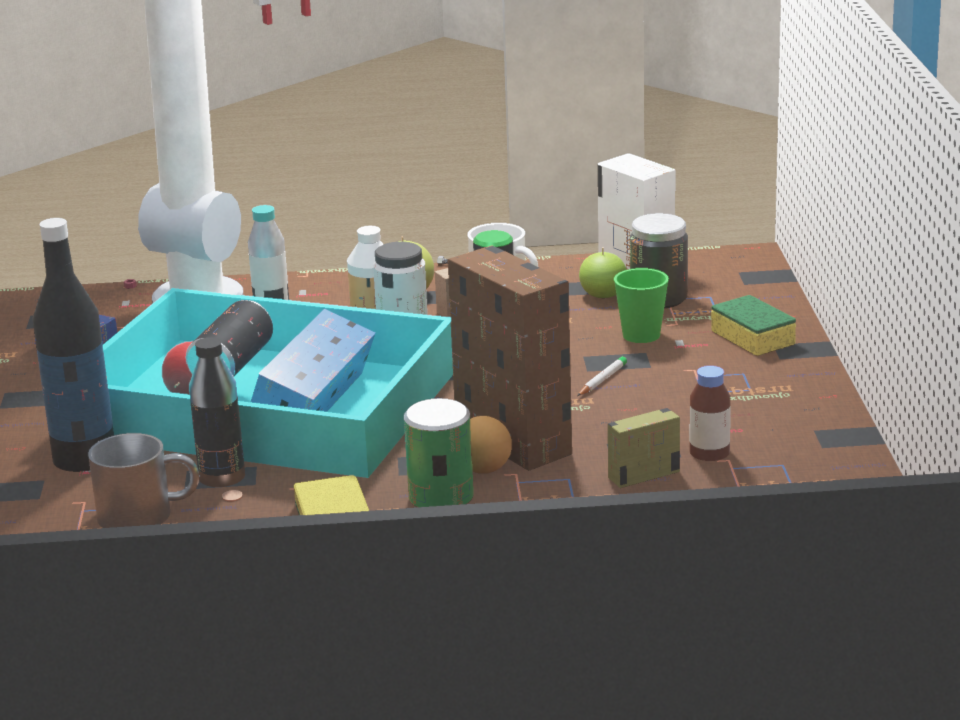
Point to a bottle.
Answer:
(267,256)

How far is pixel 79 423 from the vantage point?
239.2 centimetres

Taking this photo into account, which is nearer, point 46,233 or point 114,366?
point 46,233

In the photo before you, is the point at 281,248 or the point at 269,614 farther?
the point at 281,248

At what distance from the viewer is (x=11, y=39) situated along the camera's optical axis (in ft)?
18.179

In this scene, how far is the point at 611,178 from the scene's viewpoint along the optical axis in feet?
9.387

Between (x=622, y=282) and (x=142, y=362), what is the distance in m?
0.637

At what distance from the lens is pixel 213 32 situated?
603.5cm

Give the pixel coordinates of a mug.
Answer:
(134,480)

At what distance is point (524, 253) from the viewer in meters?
2.825

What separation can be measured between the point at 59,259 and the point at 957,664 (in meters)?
1.085

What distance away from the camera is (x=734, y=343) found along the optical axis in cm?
267.4

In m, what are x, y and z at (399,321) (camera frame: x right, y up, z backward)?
(-0.103, 0.049, -2.618)

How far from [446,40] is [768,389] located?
4.307 metres

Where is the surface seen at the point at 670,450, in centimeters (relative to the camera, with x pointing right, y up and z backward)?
(21.9, -10.4, -234.2)

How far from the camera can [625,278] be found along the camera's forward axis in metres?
2.703

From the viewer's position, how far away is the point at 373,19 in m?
6.484

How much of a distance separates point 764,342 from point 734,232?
2.449 m

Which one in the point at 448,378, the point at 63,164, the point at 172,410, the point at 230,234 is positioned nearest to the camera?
the point at 172,410
